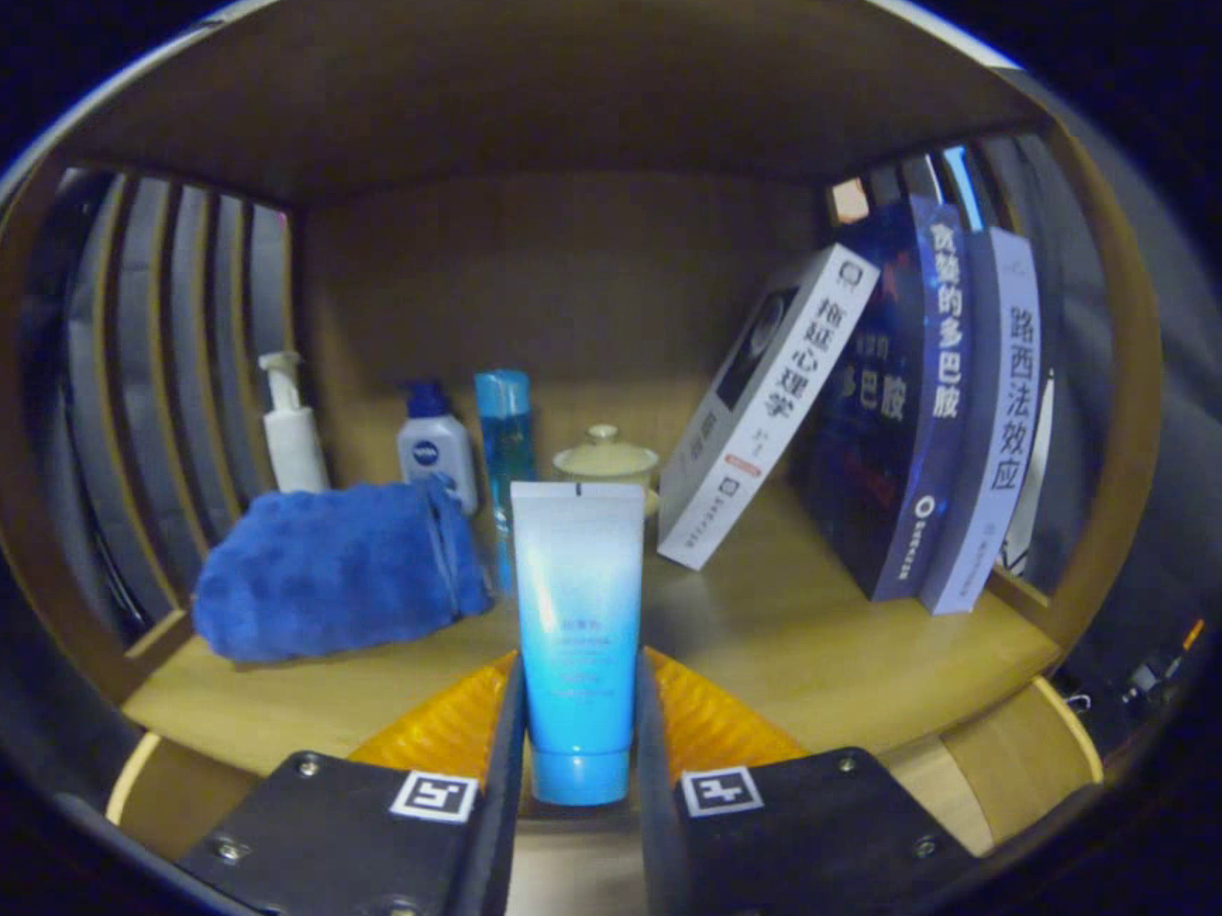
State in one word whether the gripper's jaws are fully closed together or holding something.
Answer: Holding
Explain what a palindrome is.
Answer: A palindrome is a word or phrase that reads the same forwards and backwards, such as "level".
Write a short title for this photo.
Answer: Gripper Holding a Tube at a Shelf
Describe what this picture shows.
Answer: A two-fingered gripper holds a blue and white squeeze tube in front of a wooden shelf with books, bottles, a lidded pot and a rolled blue cloth.
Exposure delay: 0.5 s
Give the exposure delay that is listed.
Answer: 0.5 s
is the blue tube at <577, 633> thinner than 0.05 meters across
True or false?
Answer: true
